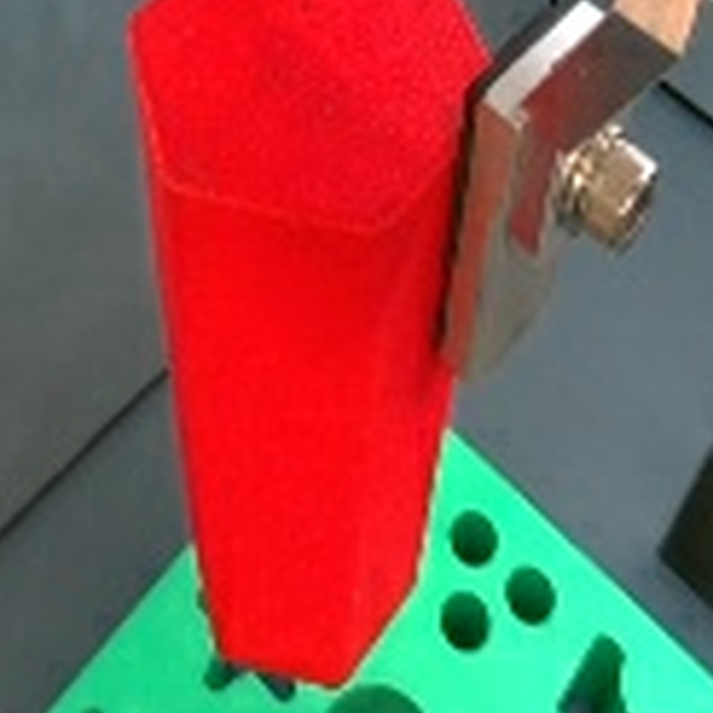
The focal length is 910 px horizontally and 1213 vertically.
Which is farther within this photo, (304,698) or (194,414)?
(304,698)

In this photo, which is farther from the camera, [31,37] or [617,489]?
[617,489]

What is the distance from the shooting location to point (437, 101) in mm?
120

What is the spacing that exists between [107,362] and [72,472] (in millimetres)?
48

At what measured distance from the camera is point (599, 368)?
0.530 meters

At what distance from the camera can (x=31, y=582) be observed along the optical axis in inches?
17.62

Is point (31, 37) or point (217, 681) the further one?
point (31, 37)

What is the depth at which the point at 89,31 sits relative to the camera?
0.473 m

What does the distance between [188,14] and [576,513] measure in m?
0.396

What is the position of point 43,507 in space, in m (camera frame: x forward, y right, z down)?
(0.468, -0.165, 0.059)

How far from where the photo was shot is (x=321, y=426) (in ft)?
0.447

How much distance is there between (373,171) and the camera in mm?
113

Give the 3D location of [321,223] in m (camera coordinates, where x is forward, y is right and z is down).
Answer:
(0.109, -0.004, -0.012)

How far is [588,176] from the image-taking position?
11.2 centimetres

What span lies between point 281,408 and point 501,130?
0.047 meters

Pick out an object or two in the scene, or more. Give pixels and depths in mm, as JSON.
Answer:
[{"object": "red hexagon peg", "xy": [310, 292], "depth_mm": 119}]

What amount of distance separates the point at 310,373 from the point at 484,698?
0.281 metres

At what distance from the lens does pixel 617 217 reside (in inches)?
4.45
